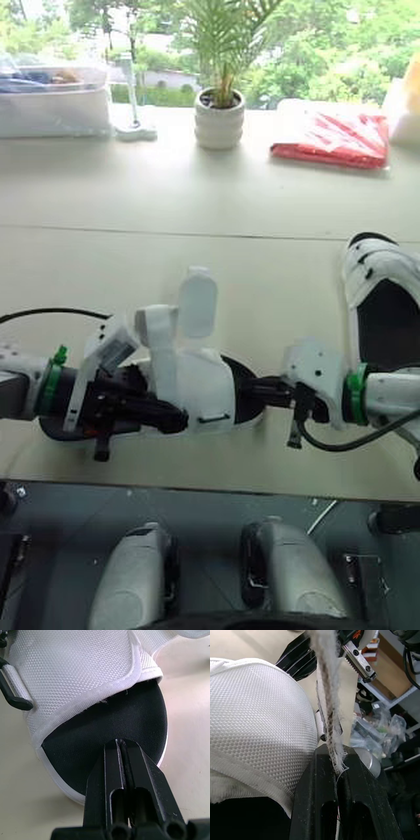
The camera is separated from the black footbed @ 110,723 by 109mm.
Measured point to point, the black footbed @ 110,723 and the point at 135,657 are 42mm apart.
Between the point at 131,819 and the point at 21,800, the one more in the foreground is the point at 131,819.
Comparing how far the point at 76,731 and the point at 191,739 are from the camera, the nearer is the point at 76,731.
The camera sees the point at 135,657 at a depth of 96mm.
